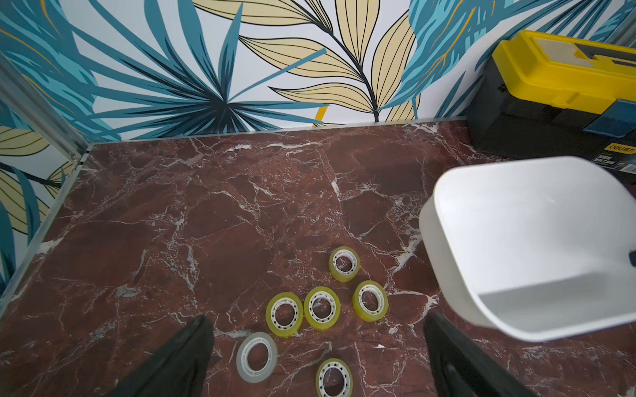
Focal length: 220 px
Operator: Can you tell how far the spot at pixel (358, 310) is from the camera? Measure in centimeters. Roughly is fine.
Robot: 30 cm.
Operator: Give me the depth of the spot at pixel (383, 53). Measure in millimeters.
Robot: 449 mm.
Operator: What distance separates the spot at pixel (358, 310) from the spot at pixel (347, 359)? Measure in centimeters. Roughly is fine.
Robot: 6 cm.
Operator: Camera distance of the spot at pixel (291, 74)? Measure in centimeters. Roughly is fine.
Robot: 44 cm.
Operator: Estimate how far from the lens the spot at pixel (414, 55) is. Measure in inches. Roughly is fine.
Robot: 18 in.
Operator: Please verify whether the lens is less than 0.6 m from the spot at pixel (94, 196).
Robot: Yes.
